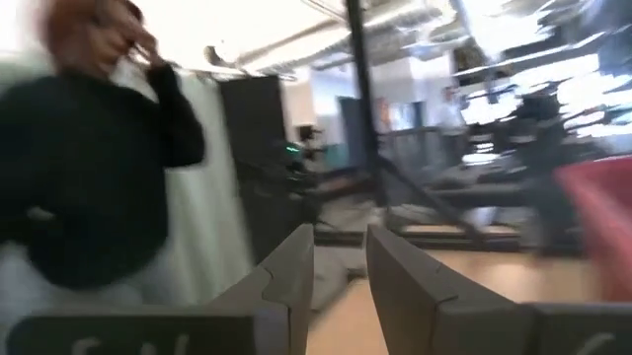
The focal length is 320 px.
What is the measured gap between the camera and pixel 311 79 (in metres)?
4.033

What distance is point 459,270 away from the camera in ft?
1.960

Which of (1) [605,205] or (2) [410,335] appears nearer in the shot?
(2) [410,335]

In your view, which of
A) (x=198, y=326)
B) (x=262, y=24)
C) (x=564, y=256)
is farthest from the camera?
(x=262, y=24)

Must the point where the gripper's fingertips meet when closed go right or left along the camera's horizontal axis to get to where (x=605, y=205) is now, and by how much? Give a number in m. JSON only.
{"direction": "right", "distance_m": 0.295}

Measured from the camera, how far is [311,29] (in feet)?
12.908

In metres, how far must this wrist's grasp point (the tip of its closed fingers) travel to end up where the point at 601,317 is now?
0.077

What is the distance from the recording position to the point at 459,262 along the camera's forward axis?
0.629 metres

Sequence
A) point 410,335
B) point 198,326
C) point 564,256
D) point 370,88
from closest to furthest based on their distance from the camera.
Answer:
1. point 198,326
2. point 410,335
3. point 564,256
4. point 370,88

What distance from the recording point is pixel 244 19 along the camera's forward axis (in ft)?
12.530

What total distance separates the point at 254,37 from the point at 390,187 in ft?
12.080

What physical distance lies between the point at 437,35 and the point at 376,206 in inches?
147.11

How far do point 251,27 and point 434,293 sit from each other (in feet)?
14.165

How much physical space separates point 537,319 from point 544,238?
2.499ft

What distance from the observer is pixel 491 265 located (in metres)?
0.594

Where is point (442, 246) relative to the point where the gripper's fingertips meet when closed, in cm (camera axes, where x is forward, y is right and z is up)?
(61.0, 27.9, -13.0)

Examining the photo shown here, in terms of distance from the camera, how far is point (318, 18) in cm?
391.1

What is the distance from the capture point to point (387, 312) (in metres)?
0.085

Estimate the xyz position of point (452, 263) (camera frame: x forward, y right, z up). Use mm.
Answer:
(630, 273, -166)

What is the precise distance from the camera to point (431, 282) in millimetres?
66

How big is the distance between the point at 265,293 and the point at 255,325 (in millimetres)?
27

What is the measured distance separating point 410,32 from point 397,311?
4.381m

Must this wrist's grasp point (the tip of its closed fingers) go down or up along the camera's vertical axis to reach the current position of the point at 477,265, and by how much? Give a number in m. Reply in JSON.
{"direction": "down", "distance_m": 0.144}

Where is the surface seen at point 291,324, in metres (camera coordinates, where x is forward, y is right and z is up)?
(0.059, -0.004, -0.027)

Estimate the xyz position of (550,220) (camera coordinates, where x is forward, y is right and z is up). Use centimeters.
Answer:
(64.3, 47.8, -8.2)

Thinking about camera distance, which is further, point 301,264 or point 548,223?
point 548,223

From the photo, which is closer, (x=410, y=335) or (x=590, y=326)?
(x=590, y=326)
